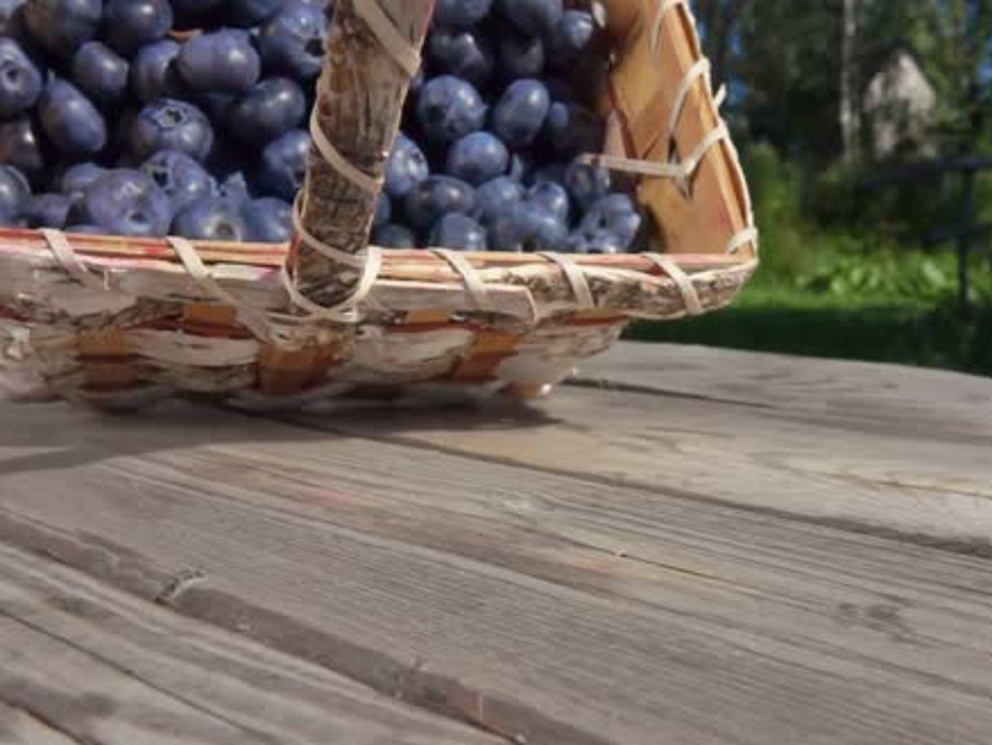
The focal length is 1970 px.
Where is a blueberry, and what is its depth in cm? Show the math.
Position in the image: (125, 204)
Opposite edges: (75, 202), (170, 211)
Size in the image = √((170 − 75)² + (211 − 202)²) = 95 px
Actual size ≈ 1.6 cm
Distance from the camera = focal length × actual size / size in the image = 1970 × 1.6 / 95 = 33.2 cm
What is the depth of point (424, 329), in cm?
32.4
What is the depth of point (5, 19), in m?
0.359
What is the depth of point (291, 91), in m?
0.352
